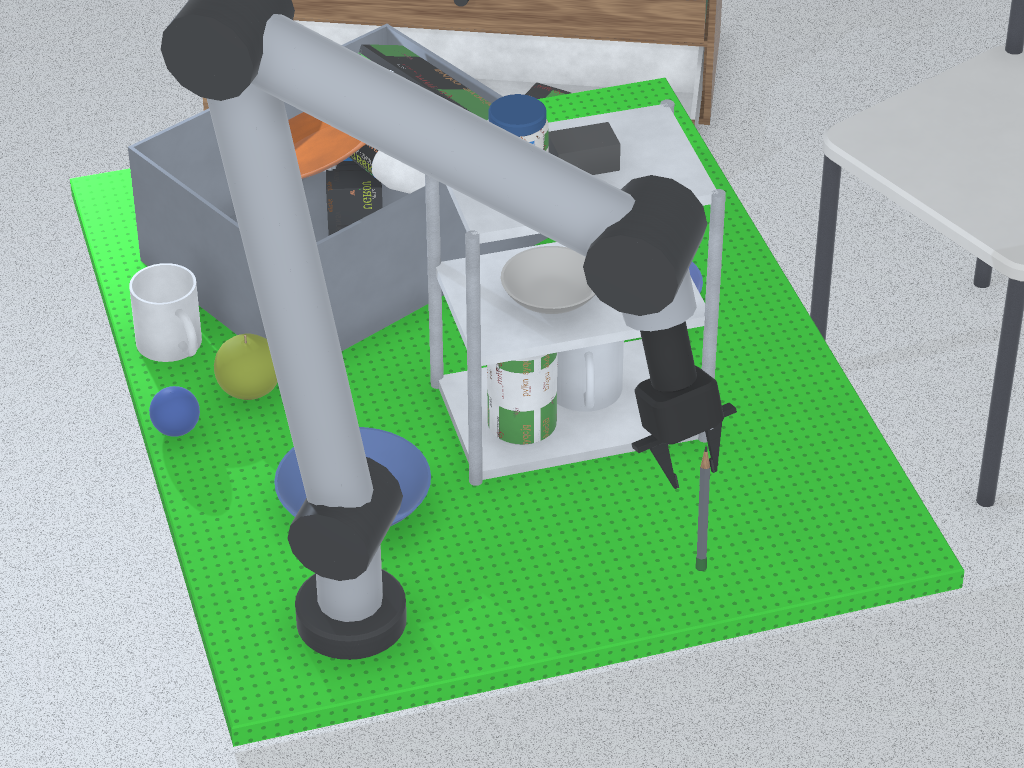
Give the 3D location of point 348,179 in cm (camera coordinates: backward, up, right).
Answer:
(-333.7, 24.9, -19.9)

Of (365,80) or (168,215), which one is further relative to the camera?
(168,215)

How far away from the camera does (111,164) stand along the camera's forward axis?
480.8 cm

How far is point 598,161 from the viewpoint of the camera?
2.890 m

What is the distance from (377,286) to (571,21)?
1680mm

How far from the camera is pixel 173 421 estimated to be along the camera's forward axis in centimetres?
306.3

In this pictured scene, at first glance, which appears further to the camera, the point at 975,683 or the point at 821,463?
the point at 975,683

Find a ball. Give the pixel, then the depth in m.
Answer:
(174,411), 3.061 m

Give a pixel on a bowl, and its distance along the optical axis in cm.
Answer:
(547, 279), 302.3 cm

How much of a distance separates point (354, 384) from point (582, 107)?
0.627 metres

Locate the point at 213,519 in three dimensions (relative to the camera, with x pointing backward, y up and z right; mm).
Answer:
(-2994, -148, -327)

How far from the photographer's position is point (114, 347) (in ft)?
14.506

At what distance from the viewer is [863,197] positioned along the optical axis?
4.729 m

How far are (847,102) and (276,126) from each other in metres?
2.627

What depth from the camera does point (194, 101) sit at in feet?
16.262

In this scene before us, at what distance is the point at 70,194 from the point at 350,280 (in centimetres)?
169.4

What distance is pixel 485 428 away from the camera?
3089mm

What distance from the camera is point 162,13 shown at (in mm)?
5182

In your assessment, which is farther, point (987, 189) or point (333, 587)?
point (987, 189)
